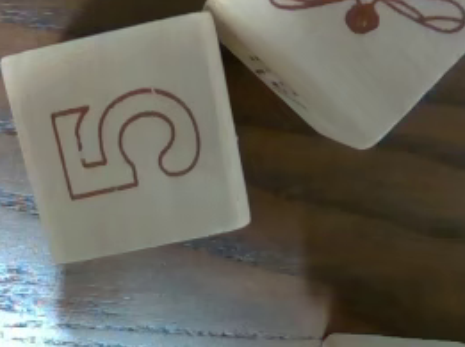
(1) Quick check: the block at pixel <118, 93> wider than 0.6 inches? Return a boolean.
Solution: True
